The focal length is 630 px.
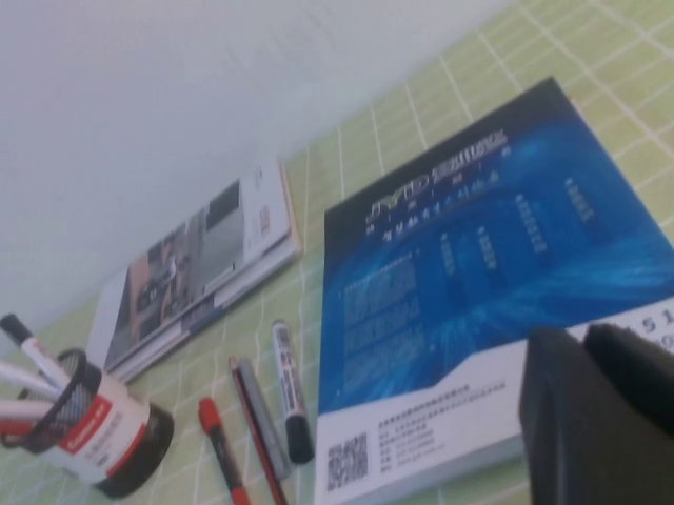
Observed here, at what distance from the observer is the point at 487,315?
34.2 centimetres

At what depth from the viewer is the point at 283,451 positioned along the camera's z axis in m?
0.417

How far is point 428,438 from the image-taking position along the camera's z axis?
314 mm

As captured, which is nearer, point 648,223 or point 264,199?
point 648,223

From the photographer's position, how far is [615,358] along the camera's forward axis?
9.9cm

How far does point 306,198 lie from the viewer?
65.2cm

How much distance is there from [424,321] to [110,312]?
18.44 inches

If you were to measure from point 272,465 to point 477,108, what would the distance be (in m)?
0.345

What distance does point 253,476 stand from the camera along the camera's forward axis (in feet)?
1.362

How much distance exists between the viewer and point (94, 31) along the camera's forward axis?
2.204 ft

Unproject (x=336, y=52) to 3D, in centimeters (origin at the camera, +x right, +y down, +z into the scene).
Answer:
(0.8, -22.3, 68.6)

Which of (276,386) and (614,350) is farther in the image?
(276,386)

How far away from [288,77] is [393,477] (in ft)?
1.645

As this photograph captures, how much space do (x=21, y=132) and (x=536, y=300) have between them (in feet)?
2.133

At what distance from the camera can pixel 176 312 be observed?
60.8cm

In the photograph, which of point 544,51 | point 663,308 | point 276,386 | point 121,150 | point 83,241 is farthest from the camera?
point 83,241

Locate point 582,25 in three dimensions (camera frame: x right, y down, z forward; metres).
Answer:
(0.214, -0.197, 0.540)
